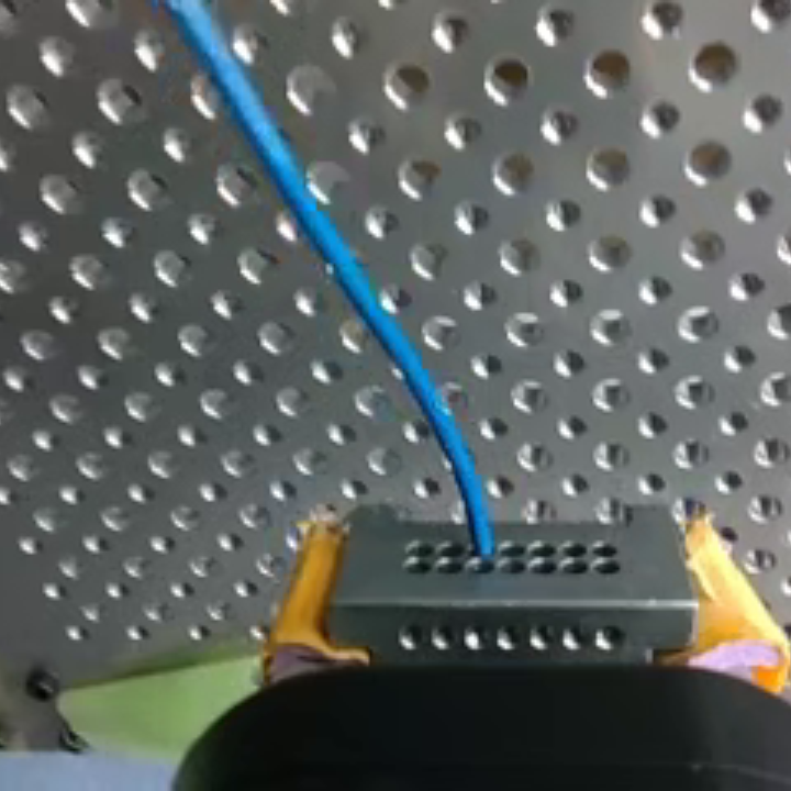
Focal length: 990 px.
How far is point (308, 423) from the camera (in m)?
0.26
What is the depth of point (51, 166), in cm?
21.7
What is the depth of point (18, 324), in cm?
24.4
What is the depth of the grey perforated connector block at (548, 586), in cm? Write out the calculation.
Actual span ≈ 4.0 cm
Edge pixels: (334, 586), (690, 586)
Span in pixels = 690 - 334 = 356 px
Depth = focal length × actual span / span in pixels = 990 × 4.0 / 356 = 11.1 cm
